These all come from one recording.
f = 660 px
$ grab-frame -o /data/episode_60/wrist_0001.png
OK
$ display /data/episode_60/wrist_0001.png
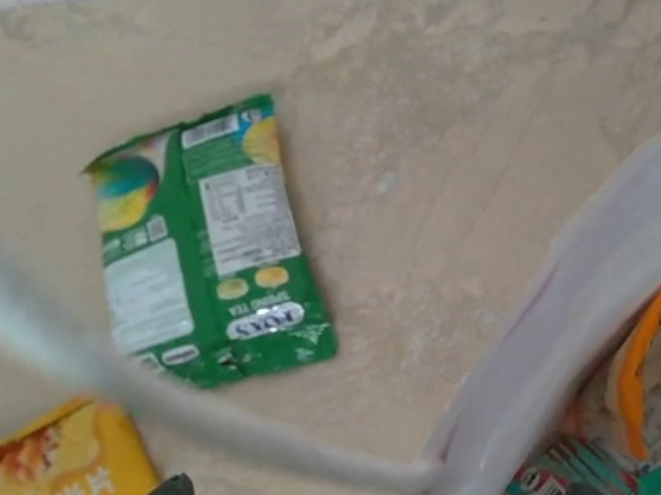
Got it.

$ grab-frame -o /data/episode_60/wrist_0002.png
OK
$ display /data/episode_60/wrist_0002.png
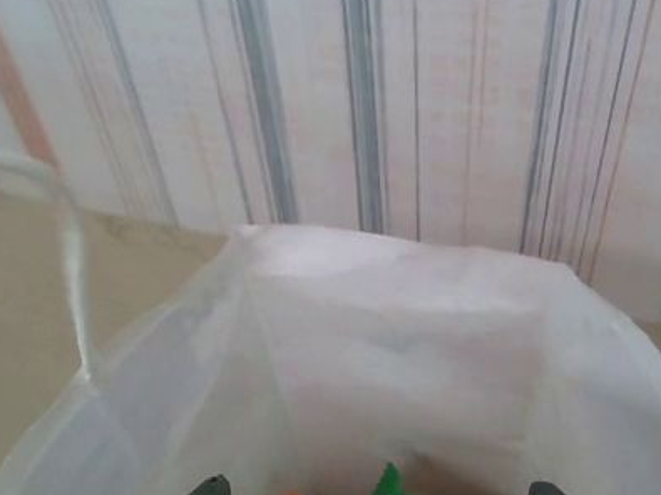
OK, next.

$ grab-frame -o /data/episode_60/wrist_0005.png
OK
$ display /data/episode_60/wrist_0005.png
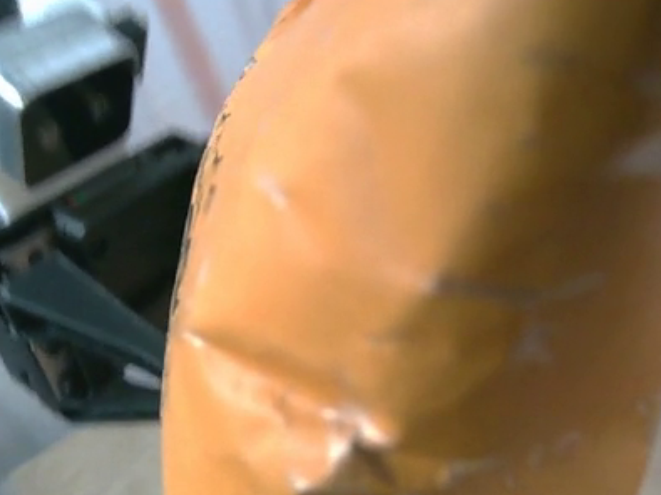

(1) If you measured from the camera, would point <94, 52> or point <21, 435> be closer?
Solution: Point <94, 52>.
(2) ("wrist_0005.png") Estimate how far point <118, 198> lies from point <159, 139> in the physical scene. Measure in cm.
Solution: 4.3 centimeters.
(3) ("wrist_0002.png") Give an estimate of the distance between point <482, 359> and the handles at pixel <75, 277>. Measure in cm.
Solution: 48.9 centimeters.
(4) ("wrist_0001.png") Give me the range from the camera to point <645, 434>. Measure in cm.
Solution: 25.7 centimeters.
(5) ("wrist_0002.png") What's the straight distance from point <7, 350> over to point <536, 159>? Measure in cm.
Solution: 45.6 centimeters.
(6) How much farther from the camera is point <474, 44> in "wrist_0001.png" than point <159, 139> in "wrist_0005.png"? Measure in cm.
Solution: 13.2 centimeters.
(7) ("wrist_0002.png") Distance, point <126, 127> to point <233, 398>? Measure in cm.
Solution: 41.8 centimeters.
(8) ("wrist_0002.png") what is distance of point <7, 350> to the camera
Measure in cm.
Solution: 56.8 centimeters.
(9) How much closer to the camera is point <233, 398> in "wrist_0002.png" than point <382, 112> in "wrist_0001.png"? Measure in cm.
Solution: 15.1 centimeters.
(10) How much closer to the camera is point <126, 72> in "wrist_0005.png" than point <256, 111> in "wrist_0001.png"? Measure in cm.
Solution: 20.7 centimeters.
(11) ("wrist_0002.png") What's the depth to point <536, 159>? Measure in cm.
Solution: 46.2 centimeters.
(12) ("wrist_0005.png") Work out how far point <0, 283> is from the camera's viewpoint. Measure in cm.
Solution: 22.0 centimeters.
